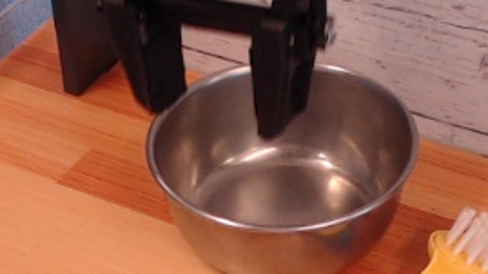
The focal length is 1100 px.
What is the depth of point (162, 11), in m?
0.429
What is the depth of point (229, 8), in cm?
41.7
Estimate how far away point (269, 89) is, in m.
0.418
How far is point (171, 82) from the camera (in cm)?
45.9
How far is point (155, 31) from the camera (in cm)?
43.8
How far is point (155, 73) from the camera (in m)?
0.445
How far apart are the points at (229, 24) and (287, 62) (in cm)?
3.0
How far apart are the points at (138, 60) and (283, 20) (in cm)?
7.0
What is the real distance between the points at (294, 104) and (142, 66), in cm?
6.3
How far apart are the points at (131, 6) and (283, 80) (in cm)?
6.7
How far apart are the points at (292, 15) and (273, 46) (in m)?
0.013
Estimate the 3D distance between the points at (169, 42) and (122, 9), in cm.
3.0
